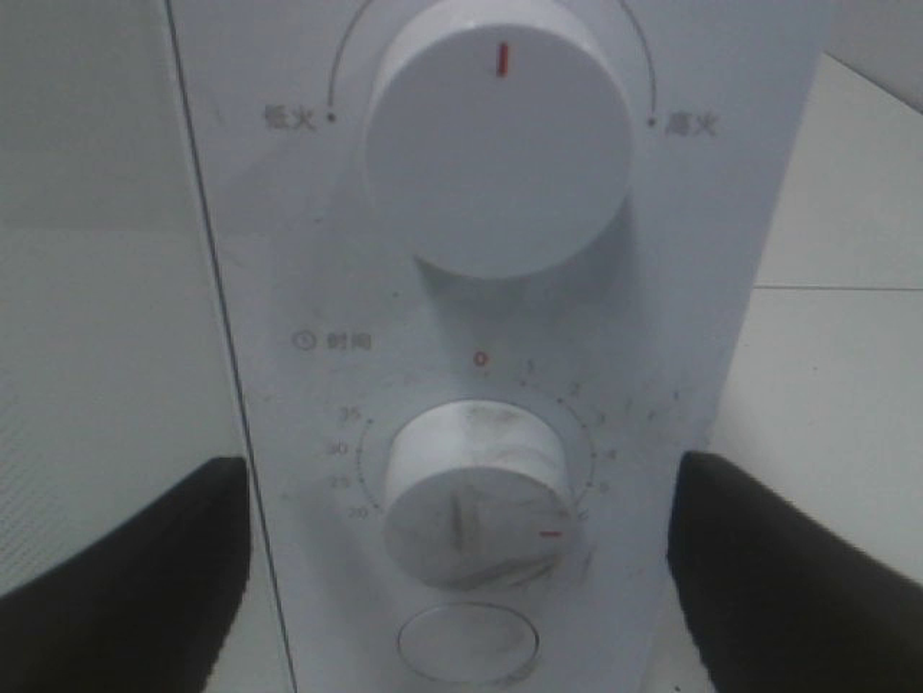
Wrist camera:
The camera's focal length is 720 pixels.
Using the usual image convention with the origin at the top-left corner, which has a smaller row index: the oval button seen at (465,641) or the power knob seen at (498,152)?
the power knob
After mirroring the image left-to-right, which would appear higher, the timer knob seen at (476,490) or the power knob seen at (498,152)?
the power knob
